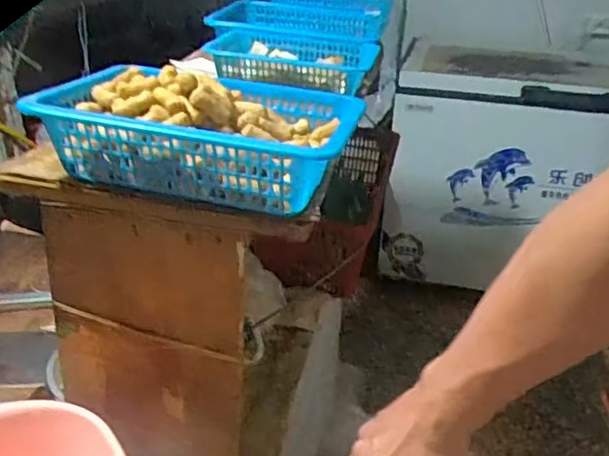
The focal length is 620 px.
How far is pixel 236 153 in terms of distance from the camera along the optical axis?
1.671 feet

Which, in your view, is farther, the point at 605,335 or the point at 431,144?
the point at 431,144

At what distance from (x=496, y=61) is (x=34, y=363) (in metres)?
1.46

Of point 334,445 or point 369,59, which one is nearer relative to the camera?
point 369,59

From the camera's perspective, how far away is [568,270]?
1.286ft

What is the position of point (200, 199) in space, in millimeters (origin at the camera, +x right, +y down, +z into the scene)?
(-93, -26, 555)

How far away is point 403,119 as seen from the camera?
182.9 centimetres

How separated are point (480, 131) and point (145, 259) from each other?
1411 mm

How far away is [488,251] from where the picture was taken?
2.02 m

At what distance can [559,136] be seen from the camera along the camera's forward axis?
177.4 centimetres

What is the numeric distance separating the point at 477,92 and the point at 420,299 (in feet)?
2.10

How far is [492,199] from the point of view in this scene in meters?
1.93

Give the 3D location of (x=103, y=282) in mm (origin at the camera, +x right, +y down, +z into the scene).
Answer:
(-197, 54, 605)

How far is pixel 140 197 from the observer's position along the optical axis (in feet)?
1.86

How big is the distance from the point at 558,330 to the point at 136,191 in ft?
1.22

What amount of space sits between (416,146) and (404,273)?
0.43 m

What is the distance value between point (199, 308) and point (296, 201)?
6.24 inches

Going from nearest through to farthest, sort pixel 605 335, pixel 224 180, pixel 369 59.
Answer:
pixel 605 335 → pixel 224 180 → pixel 369 59

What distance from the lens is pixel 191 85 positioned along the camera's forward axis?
1.972 ft

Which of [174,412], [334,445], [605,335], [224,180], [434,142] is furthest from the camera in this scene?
[434,142]

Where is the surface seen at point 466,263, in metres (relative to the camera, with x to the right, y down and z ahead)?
(0.533, 0.118, 2.034)

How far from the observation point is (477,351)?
44.9 centimetres

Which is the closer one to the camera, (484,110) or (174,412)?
(174,412)
